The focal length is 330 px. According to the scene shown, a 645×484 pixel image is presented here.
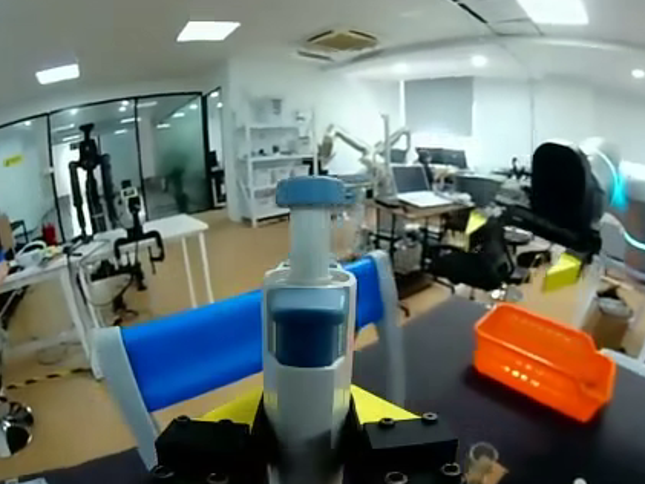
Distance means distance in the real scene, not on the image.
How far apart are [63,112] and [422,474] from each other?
6100mm

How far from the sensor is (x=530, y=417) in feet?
1.321

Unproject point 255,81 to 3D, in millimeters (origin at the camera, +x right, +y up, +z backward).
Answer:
(-982, 2453, -4447)

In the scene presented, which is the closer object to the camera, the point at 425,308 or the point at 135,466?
the point at 135,466

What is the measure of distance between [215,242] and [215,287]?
1.303 metres

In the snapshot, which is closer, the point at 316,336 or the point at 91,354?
the point at 316,336

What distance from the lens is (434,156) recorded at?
564.1cm

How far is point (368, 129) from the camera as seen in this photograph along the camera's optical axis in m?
5.910

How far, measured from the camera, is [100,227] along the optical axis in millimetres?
2525

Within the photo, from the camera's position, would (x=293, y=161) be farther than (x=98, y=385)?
Yes

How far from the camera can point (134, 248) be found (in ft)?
4.750

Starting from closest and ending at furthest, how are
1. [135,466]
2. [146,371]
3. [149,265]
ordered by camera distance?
[146,371] → [135,466] → [149,265]

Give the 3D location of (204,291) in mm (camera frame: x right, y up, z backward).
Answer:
(-982, -408, -2566)

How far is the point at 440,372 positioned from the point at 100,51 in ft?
14.323

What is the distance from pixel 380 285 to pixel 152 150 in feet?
18.914

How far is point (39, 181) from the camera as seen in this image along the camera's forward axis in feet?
12.291

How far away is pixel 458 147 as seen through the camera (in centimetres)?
535.6

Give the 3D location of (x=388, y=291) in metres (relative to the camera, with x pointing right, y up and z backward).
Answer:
(0.073, -0.054, -0.353)

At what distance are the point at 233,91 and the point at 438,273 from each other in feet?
13.062

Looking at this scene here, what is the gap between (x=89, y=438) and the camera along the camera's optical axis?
1.019 metres

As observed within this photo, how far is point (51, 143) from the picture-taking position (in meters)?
3.770

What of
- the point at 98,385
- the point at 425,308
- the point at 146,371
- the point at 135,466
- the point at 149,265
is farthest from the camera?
the point at 149,265

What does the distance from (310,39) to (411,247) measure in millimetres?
2996
